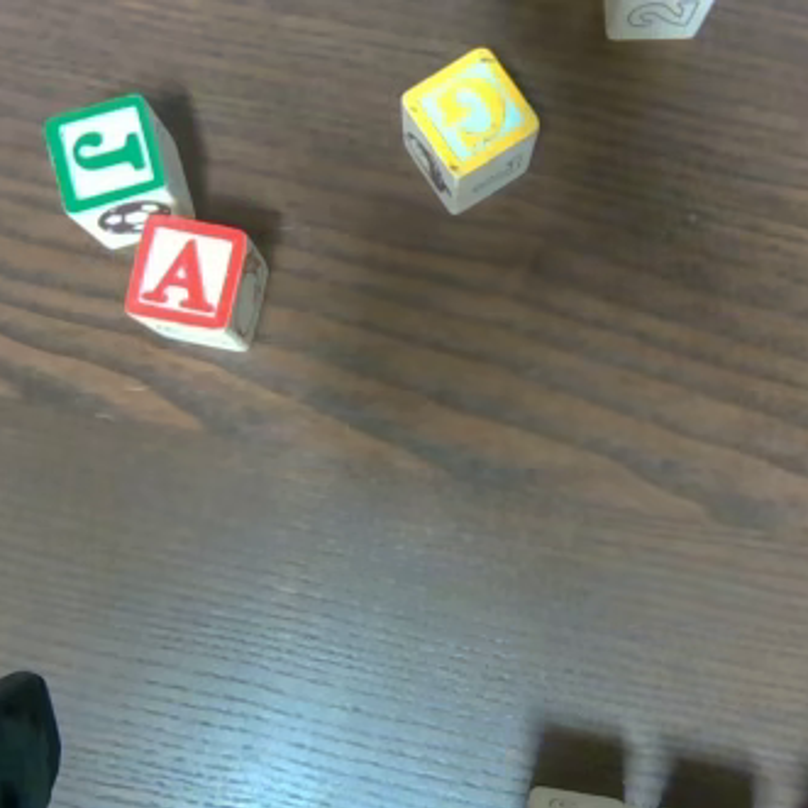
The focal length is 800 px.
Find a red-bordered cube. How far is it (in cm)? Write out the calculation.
Location: (201, 272)
Opposite edges: (135, 269), (261, 295)
Size in the image = √((261 - 135)² + (295 - 269)²) = 129 px
Actual size ≈ 3.6 cm
Depth = focal length × actual size / size in the image = 800 × 3.6 / 129 = 22.3 cm
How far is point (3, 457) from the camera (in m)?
0.251
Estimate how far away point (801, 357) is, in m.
0.252
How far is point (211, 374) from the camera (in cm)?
25.2
